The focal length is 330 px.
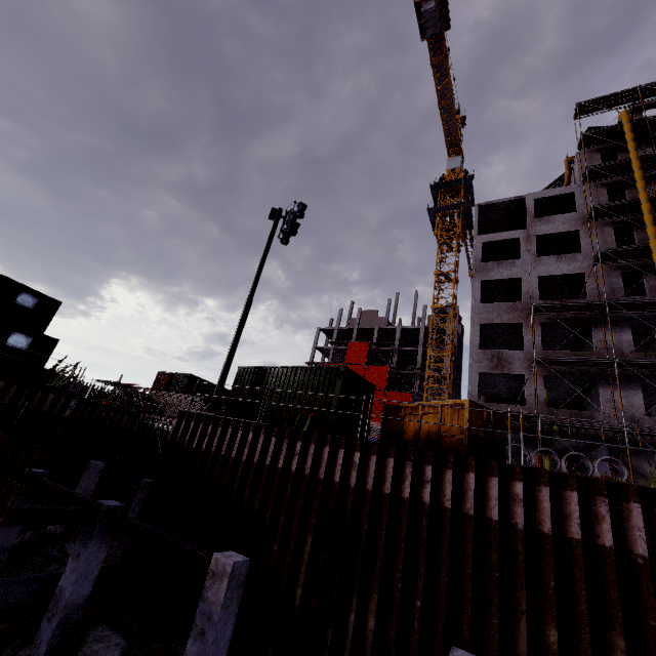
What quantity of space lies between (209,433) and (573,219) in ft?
99.3

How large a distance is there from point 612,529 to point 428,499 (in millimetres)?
3540

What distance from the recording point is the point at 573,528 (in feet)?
22.2

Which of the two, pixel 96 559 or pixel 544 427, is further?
pixel 544 427

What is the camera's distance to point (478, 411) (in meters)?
9.62

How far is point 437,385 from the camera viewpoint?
36000 millimetres

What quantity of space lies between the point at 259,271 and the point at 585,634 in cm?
1572

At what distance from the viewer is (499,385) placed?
89.4 feet

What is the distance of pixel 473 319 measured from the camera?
26047mm

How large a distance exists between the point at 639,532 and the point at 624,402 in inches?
700

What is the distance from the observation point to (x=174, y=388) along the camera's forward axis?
34375 mm

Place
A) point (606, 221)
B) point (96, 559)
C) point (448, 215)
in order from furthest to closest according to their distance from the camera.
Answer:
point (448, 215) → point (606, 221) → point (96, 559)

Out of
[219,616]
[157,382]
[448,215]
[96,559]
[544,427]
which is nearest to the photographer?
[219,616]

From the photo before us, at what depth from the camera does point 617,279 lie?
22.8 meters

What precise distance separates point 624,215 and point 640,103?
12.1 m

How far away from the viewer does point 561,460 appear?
16125mm

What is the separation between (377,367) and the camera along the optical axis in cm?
5231

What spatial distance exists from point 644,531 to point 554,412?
16.8 meters

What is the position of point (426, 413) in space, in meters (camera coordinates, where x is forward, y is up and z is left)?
(10.61, -2.77, -3.20)

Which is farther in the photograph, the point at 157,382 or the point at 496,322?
the point at 157,382

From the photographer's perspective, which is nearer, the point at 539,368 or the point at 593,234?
the point at 539,368

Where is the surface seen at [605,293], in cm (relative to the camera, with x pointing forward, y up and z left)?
(2109, 221, -1783)

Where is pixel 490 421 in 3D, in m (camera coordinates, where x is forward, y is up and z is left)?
(9.64, -2.76, -4.78)
